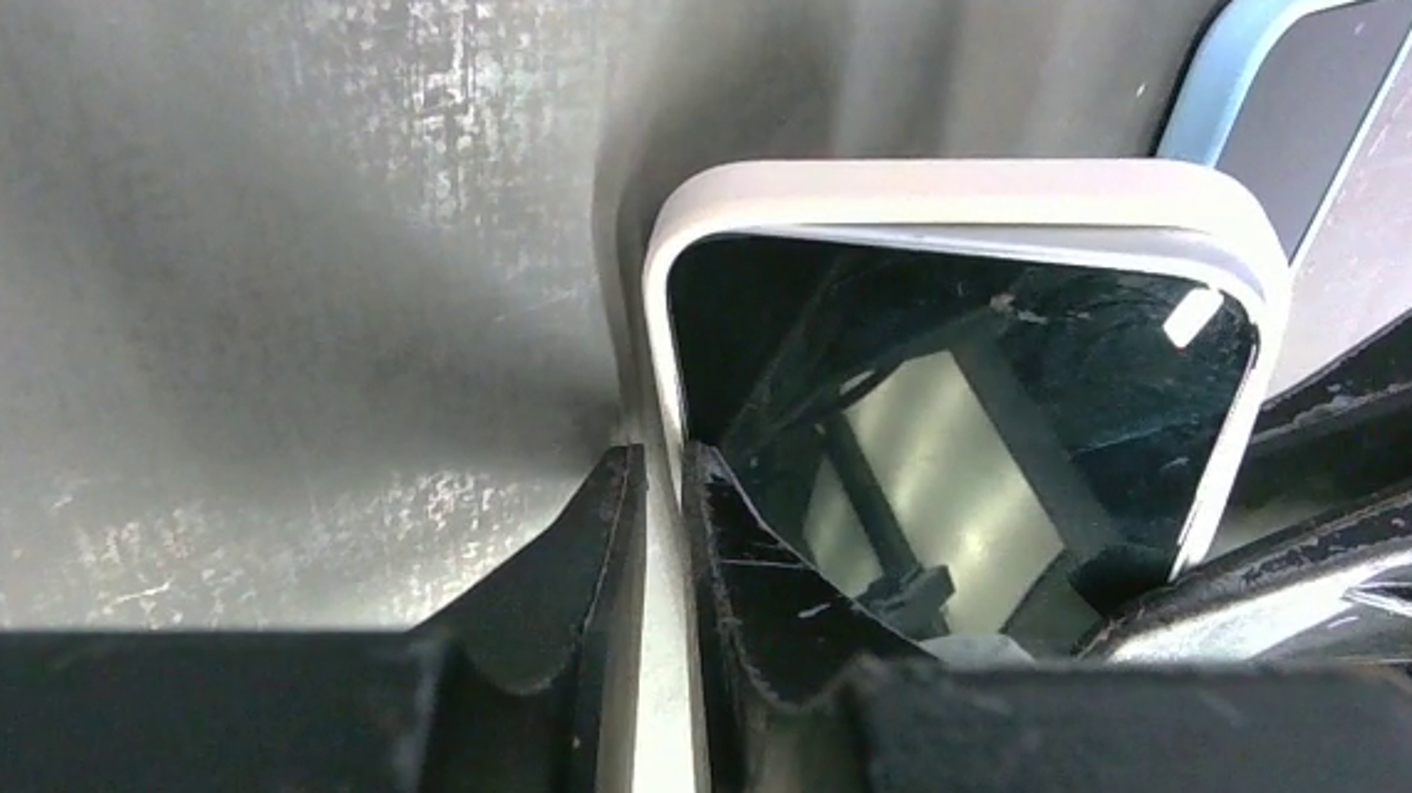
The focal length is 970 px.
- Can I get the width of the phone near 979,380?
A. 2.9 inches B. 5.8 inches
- A
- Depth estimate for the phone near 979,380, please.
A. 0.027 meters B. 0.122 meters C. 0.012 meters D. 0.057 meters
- B
